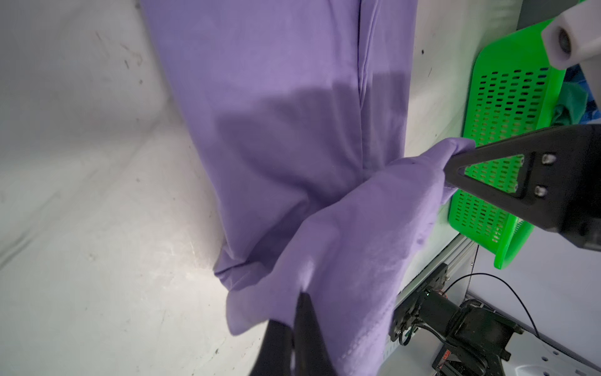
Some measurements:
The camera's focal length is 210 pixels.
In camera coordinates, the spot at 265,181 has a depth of 15.7 cm.
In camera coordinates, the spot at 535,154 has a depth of 15.8 cm.
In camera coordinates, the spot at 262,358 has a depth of 6.1 cm.
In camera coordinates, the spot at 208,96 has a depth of 12.8 cm.
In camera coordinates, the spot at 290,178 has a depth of 16.4 cm.
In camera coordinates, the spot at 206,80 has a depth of 12.5 cm.
